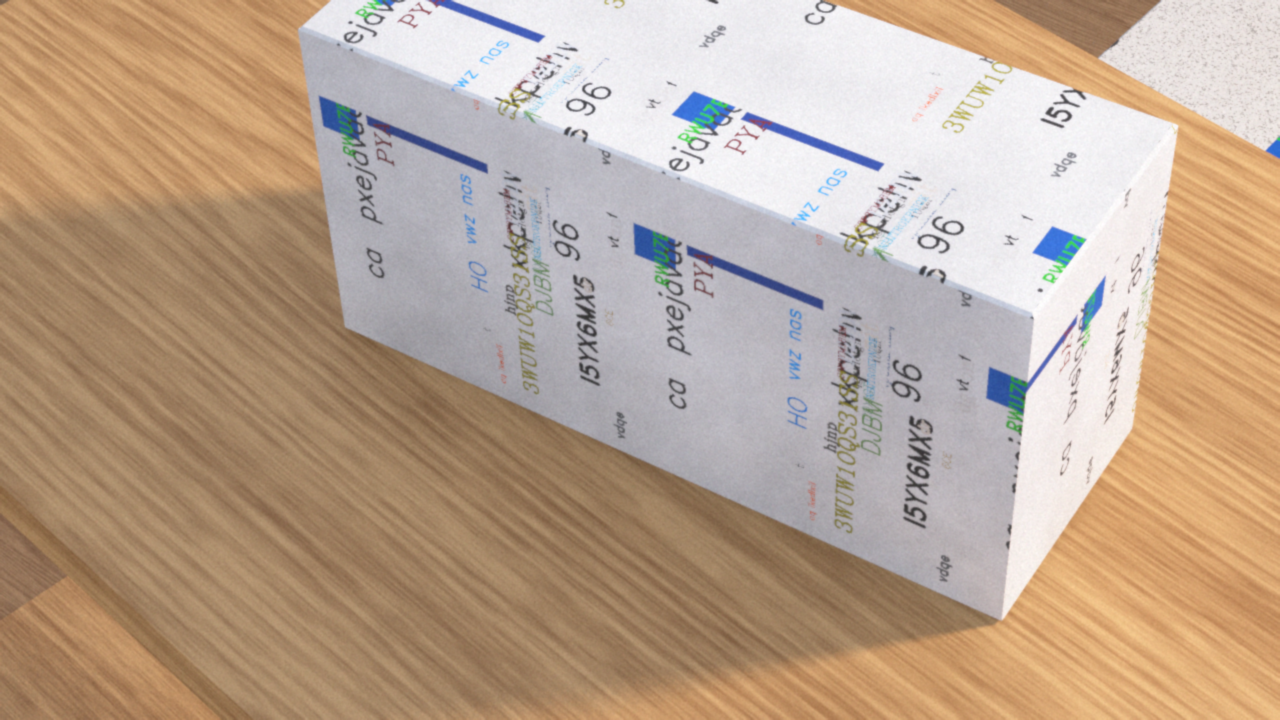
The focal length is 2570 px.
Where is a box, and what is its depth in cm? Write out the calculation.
Position in the image: (757, 254)
Edges: (309, 98), (1137, 389)
Span in pixels = sqrt((1137 - 309)**2 + (389 - 98)**2) = 878 px
Real span ~ 19.6 cm
Distance = focal length * real span / span in pixels = 2570 * 19.6 / 878 = 57.4 cm
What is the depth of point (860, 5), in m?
0.710
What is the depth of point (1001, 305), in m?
0.493
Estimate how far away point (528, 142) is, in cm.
54.2
